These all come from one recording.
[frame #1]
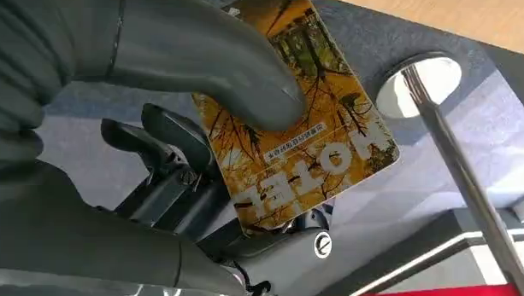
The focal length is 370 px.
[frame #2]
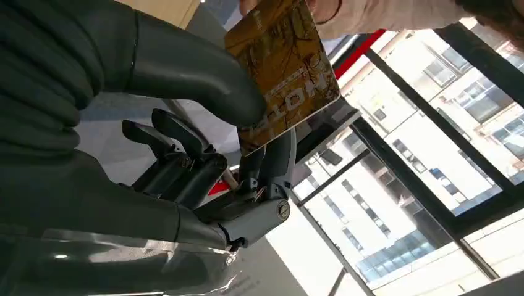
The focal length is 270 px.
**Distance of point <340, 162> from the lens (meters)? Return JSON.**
{"answer_m": 3.37}

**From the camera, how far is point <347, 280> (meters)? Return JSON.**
{"answer_m": 3.20}

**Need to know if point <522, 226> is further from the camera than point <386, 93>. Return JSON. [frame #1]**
{"answer": true}

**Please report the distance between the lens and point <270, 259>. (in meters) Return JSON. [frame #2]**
{"answer_m": 3.06}

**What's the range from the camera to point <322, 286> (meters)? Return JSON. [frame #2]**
{"answer_m": 3.00}

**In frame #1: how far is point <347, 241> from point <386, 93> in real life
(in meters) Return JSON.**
{"answer_m": 1.80}

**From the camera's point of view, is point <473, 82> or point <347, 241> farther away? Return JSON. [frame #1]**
{"answer": "point <347, 241>"}

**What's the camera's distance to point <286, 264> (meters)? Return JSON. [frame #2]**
{"answer_m": 2.97}

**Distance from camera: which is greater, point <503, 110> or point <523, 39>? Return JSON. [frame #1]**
{"answer": "point <503, 110>"}

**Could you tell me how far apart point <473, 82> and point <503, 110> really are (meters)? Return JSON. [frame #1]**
{"answer_m": 0.37}

